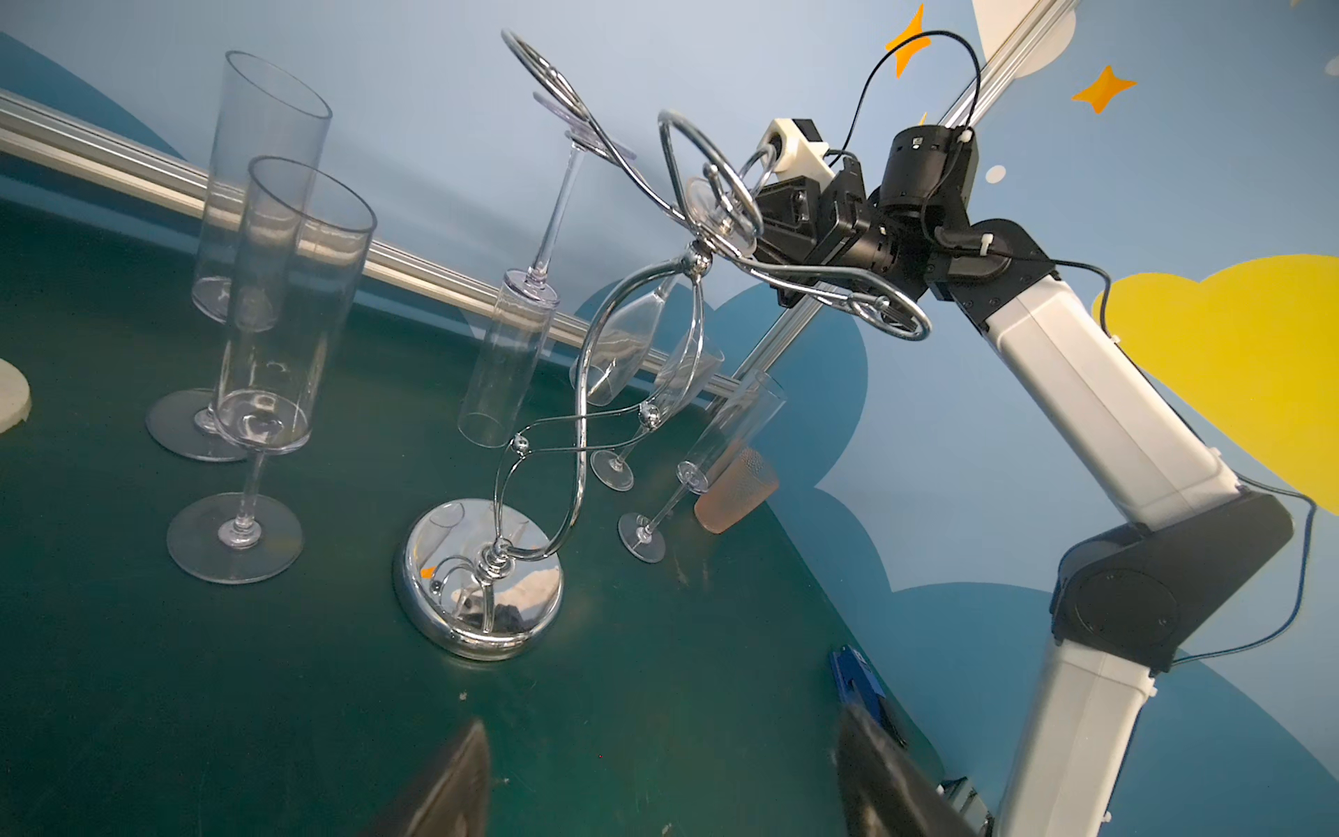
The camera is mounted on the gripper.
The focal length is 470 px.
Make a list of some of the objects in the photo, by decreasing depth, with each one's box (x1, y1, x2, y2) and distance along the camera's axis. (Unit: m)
1. blue stapler: [830, 645, 908, 749], 0.620 m
2. clear champagne flute: [457, 93, 605, 448], 0.360 m
3. clear champagne flute: [146, 51, 332, 462], 0.238 m
4. clear champagne flute: [167, 157, 376, 585], 0.198 m

